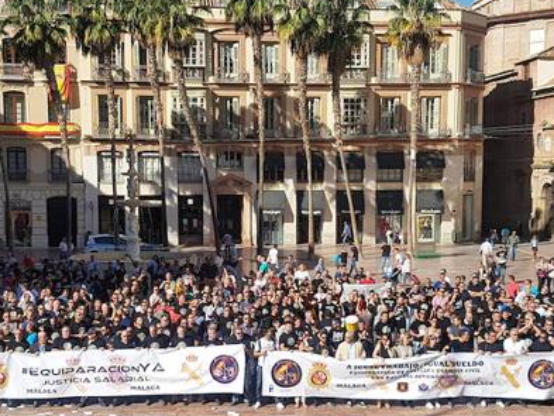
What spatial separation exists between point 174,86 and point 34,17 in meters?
11.6

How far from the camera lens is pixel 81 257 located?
33.8 metres

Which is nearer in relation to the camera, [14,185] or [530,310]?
[530,310]

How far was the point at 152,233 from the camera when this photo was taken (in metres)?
51.3

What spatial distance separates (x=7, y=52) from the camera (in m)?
49.3

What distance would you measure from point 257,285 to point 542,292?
28.1ft

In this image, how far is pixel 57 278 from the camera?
26590mm

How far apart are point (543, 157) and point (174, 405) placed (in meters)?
45.7

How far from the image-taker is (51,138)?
4994 centimetres

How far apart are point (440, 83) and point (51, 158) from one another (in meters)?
24.4

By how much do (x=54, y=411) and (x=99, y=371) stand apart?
4.03 feet

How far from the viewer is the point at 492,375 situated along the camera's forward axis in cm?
1729

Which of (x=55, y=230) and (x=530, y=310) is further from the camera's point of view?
(x=55, y=230)

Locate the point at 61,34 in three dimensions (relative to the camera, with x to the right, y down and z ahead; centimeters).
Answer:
(-1066, -859, 4115)

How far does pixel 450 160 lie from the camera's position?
53.6 meters

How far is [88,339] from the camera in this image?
17.3 meters

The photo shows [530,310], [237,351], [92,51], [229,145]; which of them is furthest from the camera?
[229,145]

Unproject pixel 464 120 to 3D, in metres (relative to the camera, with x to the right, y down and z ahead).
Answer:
(11.68, -5.45, 53.80)

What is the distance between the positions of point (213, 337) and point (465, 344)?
526cm

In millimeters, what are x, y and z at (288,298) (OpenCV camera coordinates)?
(290, 2350, 21900)

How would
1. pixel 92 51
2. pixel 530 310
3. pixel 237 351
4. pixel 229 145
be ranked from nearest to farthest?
pixel 237 351 < pixel 530 310 < pixel 92 51 < pixel 229 145

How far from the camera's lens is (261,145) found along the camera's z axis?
42.3 m

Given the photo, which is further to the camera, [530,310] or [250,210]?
[250,210]
